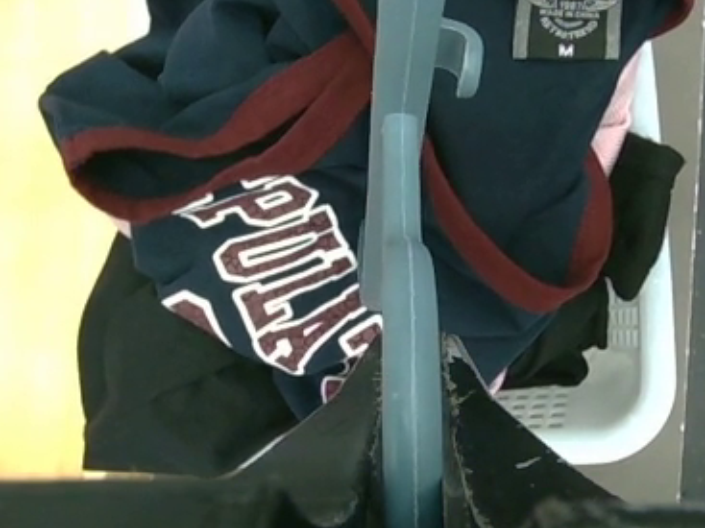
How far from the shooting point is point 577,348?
378 mm

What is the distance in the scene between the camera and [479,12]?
277 millimetres

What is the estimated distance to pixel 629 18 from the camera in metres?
0.28

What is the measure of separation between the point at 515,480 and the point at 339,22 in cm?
24.0

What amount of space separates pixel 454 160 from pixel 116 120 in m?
0.15

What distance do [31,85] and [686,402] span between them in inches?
20.09

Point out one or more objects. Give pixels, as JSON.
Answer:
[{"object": "slate-blue plastic hanger", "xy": [413, 85]}]

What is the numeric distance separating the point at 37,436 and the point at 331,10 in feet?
1.36

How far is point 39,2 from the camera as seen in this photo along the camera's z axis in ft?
1.92

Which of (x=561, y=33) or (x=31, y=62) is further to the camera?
(x=31, y=62)

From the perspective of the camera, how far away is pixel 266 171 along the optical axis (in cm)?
30.9

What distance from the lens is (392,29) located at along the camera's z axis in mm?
120

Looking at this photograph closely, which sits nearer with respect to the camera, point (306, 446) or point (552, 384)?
point (306, 446)

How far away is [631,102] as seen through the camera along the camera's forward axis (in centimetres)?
31.2

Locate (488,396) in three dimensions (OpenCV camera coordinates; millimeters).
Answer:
(20, 19, 108)

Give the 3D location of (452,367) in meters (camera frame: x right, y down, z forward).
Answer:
(0.017, 0.017, 0.122)

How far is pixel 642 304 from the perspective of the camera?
1.051ft

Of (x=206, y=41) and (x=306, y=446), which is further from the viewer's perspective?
(x=206, y=41)
